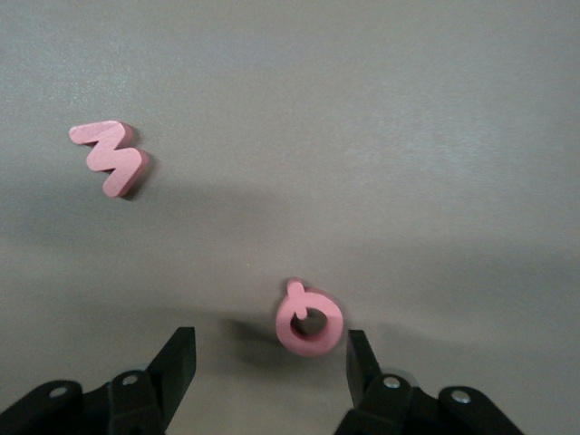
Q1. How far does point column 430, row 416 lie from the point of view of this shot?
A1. 10.3cm

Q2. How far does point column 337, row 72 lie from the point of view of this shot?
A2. 16.0cm

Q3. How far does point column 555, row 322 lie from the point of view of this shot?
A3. 17.7cm

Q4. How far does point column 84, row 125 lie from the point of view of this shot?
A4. 15.6cm

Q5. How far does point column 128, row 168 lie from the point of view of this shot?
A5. 15.8cm

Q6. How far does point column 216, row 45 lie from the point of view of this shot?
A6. 15.8cm

